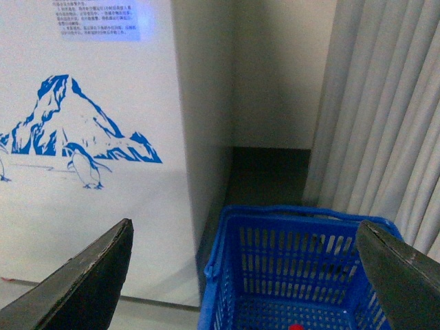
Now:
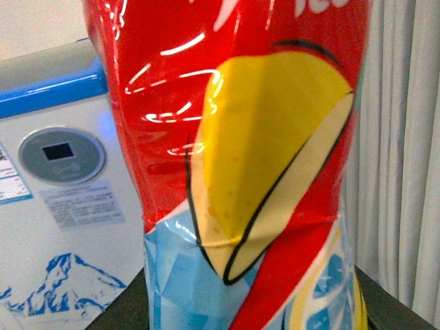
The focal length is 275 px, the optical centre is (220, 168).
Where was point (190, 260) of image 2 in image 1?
moved
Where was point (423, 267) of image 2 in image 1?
out of view
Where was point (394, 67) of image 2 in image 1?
out of view
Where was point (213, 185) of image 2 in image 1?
out of view
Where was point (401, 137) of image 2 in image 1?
out of view
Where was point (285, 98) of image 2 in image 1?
out of view
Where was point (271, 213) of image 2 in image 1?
out of view
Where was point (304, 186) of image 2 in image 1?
out of view
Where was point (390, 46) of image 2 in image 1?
out of view
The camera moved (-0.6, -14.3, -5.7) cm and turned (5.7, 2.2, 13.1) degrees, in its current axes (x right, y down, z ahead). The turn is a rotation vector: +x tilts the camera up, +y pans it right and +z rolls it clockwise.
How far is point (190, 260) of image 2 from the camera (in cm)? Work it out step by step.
Match in image 1: it moved, so can't triangulate
Depth ≈ 6.3 cm
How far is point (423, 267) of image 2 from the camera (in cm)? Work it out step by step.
Match in image 1: out of view, so can't triangulate
Depth ≈ 42.7 cm
